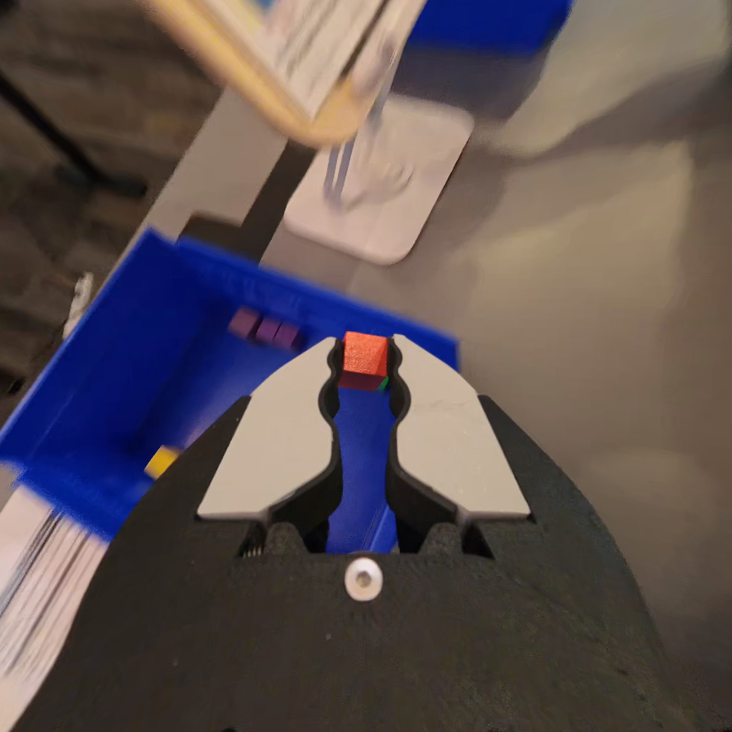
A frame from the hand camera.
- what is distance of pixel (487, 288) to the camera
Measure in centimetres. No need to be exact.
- 33 cm.
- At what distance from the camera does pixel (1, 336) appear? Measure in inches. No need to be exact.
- 54 in.
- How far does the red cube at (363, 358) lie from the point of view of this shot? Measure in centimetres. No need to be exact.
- 14 cm.
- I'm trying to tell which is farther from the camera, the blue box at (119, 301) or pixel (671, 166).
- Pixel (671, 166).
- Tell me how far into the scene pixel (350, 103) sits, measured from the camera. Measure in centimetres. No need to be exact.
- 20 cm.
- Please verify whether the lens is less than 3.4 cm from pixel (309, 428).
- No.
